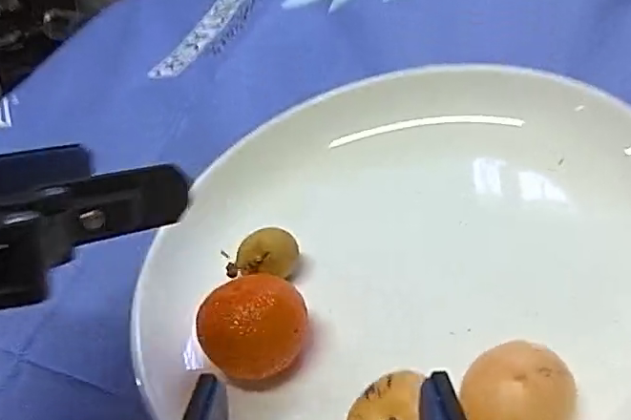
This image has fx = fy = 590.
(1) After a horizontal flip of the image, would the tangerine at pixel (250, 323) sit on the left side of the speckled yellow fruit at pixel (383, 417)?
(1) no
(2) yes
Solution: 1
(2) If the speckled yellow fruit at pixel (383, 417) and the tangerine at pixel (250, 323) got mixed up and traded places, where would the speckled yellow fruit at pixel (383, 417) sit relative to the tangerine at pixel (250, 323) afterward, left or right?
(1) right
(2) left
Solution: 2
